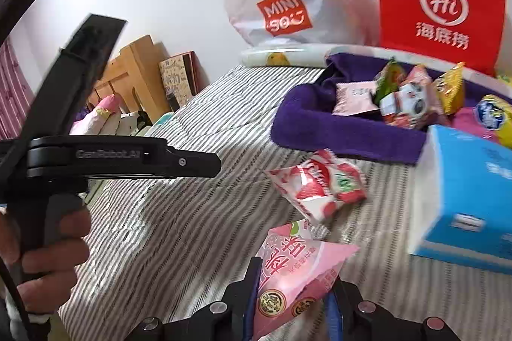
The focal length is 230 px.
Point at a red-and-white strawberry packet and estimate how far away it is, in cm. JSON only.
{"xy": [321, 185], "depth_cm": 16.5}
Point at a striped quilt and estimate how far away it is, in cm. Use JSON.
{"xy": [182, 207], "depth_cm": 19.8}
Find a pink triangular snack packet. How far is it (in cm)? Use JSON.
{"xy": [295, 282], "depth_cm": 8.7}
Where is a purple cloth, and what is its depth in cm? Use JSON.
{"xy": [333, 132], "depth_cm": 19.6}
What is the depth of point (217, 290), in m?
0.148
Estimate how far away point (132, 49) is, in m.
0.504
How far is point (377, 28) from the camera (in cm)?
36.3
